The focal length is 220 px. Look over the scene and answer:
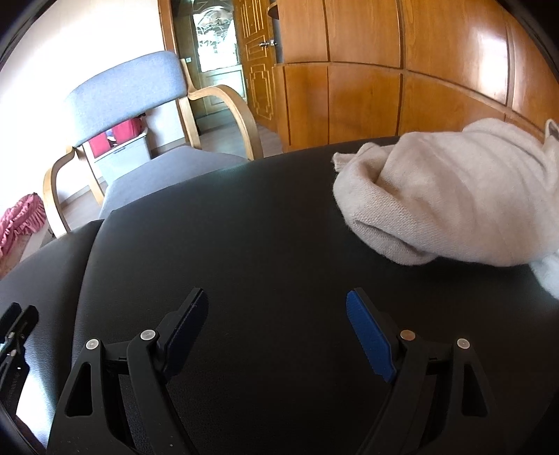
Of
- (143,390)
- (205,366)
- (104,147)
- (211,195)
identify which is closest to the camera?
(143,390)

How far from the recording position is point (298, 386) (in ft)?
0.387

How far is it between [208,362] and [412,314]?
163mm

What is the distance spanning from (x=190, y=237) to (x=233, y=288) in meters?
0.093

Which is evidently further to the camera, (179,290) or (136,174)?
(136,174)

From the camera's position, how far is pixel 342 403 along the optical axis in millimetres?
105

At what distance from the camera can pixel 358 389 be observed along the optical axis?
4.31 inches

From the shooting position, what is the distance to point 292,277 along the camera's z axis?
182 mm

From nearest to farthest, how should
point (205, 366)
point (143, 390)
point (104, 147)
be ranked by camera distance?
1. point (143, 390)
2. point (205, 366)
3. point (104, 147)

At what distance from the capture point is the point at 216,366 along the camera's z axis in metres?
0.133

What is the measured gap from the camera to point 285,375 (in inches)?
4.92

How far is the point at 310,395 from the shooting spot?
112 mm

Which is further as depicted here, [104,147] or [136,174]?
[104,147]

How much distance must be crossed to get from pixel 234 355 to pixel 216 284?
2.73 inches

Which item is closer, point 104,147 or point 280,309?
point 280,309

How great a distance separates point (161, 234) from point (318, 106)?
43.85 inches

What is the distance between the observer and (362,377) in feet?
0.377

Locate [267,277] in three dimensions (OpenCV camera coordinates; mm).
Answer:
(-7, 36, 185)

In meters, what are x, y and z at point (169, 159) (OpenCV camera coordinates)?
(-0.362, -0.264, 0.644)

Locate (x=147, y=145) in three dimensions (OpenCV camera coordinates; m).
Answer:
(-1.264, -0.900, 1.738)

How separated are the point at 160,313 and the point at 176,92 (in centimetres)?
81.4

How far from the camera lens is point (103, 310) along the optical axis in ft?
0.555

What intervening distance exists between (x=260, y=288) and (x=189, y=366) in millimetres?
89
